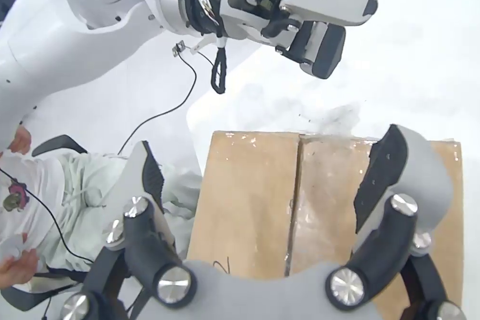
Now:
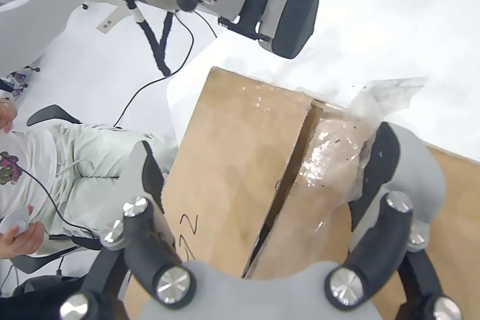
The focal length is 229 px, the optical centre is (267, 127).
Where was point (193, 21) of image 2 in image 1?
[197, 62]
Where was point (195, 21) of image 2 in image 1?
[199, 60]
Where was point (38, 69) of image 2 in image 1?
[35, 105]
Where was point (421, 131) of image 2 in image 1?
[426, 135]
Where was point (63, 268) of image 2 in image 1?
[49, 315]
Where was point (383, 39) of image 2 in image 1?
[385, 63]
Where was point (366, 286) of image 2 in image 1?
on the gripper
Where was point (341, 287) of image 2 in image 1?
on the gripper
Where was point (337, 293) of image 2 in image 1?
on the gripper
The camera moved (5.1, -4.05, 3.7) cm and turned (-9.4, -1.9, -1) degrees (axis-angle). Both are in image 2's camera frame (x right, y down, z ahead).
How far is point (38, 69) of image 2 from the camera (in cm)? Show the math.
Match in image 1: (35, 105)
Lens distortion: too large to triangulate
Estimated depth ≈ 274.0 cm
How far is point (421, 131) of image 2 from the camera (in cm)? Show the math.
Match in image 1: (426, 135)
Lens distortion: too large to triangulate
Estimated depth ≈ 26.3 cm
